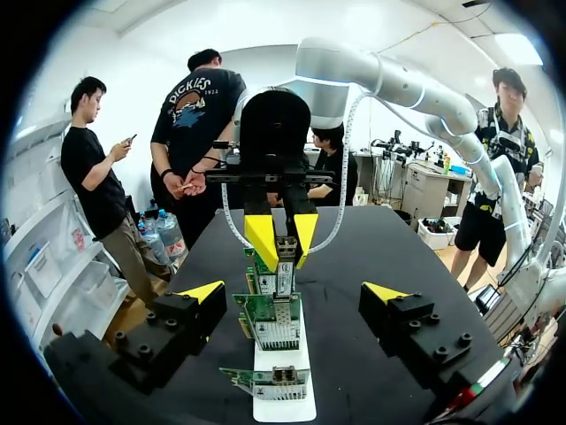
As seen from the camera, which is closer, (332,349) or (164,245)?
(332,349)

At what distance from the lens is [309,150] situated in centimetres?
239.8

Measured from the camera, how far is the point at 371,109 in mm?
2399

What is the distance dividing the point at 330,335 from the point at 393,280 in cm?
19.4

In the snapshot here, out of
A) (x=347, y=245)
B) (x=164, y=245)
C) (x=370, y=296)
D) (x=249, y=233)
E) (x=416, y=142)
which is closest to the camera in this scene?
(x=370, y=296)

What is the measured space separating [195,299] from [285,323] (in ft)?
0.464

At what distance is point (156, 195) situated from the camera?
161.2 centimetres

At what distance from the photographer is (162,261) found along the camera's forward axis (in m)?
1.284

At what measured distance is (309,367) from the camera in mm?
204

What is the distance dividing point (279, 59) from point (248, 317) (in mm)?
3213

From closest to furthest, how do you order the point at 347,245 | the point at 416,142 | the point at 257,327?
the point at 257,327 < the point at 347,245 < the point at 416,142

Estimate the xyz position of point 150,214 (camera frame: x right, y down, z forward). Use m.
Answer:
(-1.417, -0.019, 1.475)

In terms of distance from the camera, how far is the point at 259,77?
7.431ft

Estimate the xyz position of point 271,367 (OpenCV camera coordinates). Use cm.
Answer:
(-3.0, 21.6, 20.0)

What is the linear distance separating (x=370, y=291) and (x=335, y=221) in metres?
0.508

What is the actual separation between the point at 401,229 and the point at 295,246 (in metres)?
0.523

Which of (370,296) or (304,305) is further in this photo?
(304,305)

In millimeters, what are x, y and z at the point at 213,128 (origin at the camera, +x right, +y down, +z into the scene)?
(-333, -372, 676)

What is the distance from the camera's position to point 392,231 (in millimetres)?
525

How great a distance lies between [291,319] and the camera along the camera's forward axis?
0.584 ft

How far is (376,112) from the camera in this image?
2.416 meters

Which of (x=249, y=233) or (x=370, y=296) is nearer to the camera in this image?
(x=370, y=296)

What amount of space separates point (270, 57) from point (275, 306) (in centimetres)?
324.3
